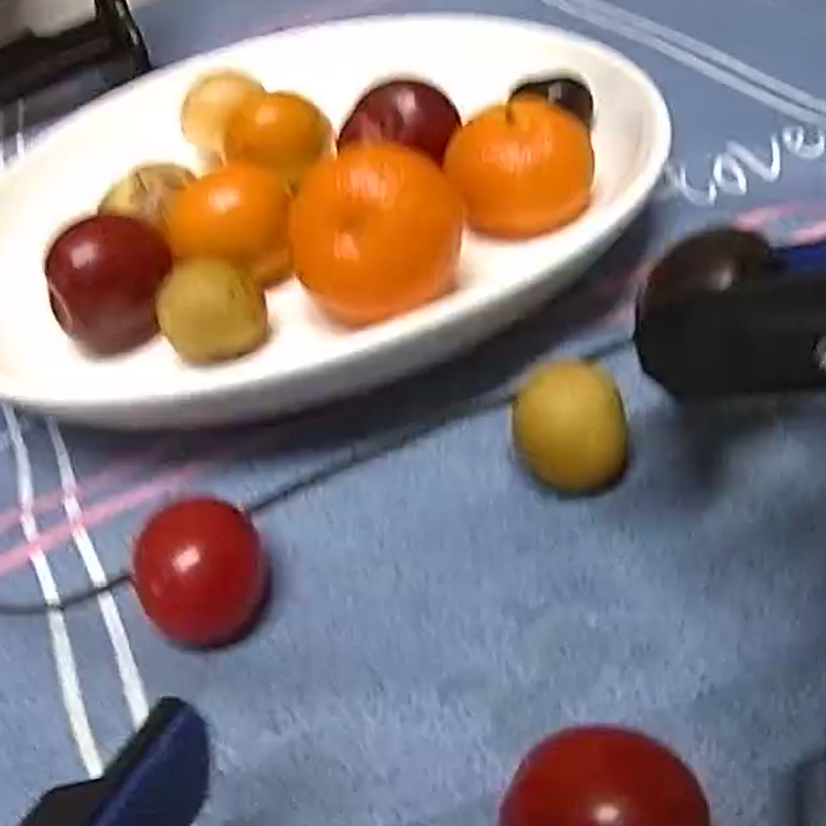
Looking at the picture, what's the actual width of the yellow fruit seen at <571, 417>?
2.4 cm
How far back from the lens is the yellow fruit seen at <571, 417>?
16.7 cm
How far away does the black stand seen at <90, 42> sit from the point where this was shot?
35.6 cm
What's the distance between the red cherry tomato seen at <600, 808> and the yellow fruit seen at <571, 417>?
8.4 cm
